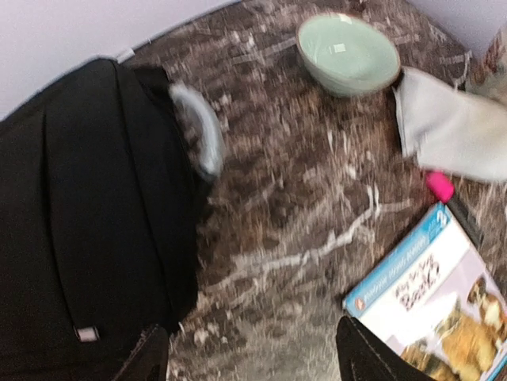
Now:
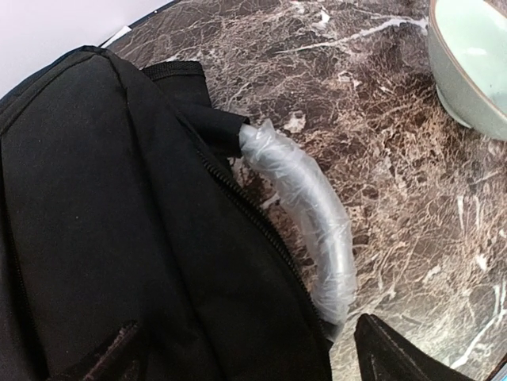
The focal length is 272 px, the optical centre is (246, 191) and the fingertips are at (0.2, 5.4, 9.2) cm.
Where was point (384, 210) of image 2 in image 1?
[274, 137]
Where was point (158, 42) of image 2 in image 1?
[152, 60]
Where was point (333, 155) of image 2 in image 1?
[245, 112]
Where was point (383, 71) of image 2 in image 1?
[282, 67]
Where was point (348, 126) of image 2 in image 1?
[255, 98]
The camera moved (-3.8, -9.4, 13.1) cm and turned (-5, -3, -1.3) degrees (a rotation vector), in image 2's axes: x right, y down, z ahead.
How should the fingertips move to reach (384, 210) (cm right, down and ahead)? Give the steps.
Same point in image 1: (274, 137)
Lens distortion: large, but it mostly cancels out here
With the camera's turn undone = (274, 137) rotated by (5, 3, 1.3) degrees = (291, 112)
Shift in y = 112 − 210 = -98 px
Pixels from centre = 112 − 191 = -79 px
Depth = (focal length × move down − pixels from centre × move ahead) ÷ shift = (272 × (-9.4) − (-79) × 13.1) ÷ (-98) = (-2556.8 − (-1034.9)) ÷ (-98) = -1521.9 ÷ (-98) = 15.5 cm
Right of the camera ≈ 8.6 cm
Down from the camera ≈ 1.2 cm
From the fingertips = (right, down, depth) − fingertips = (8.6, 1.2, 15.5) − (0.2, 5.4, 9.2) = (8.4, -4.2, 6.3) cm
Would the fingertips close on that exact spot? no
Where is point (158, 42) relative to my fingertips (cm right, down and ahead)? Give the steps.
Same point in image 1: (152, 60)
Lens distortion: too large to triangulate
Depth by eye ≈ 19.8 cm
Right of the camera ≈ -7.5 cm
Down from the camera ≈ -12.6 cm
From the fingertips = (right, down, depth) − fingertips = (-7.5, -12.6, 19.8) − (0.2, 5.4, 9.2) = (-7.7, -18.0, 10.6) cm
Would the fingertips close on that exact spot? no
